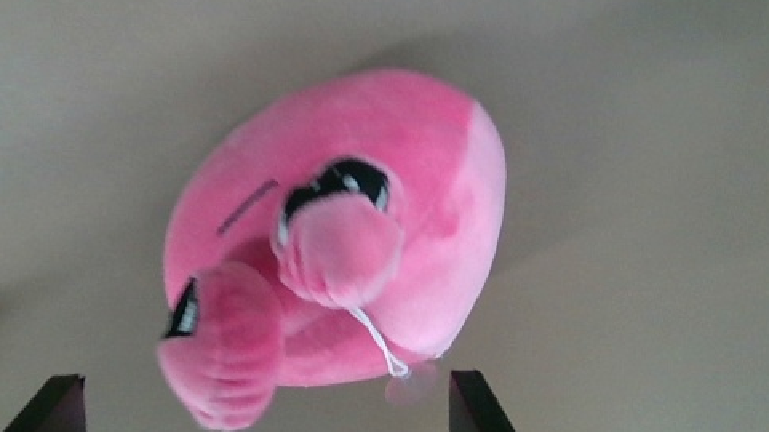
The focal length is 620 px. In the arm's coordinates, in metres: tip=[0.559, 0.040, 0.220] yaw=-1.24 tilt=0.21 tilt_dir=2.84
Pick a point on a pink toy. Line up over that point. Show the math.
Pink toy: pixel (331, 236)
Spot straight below the gripper: (292, 298)
Offset right in the image ≈ 0.014 m
Offset up in the image ≈ 0.025 m
Image right, in the arm's axes = (cos(yaw), sin(yaw)) = (cos(-1.24), sin(-1.24)) = (0.325, -0.946)
Image up, in the arm's axes = (-sin(yaw), cos(yaw)) = (0.946, 0.325)
Move = offset right * image right + offset up * image up = 0.014 * (0.325, -0.946) + 0.025 * (0.946, 0.325) = (0.028, -0.005) m
Target = tip + move = (0.559, 0.040) + (0.028, -0.005) = (0.587, 0.035) m
Length of the move = sqrt(0.028^2 + (-0.005)^2) = 0.028 m
Lined up to begin with (within 0.02 m)? 0.028 >= 0.02, so no
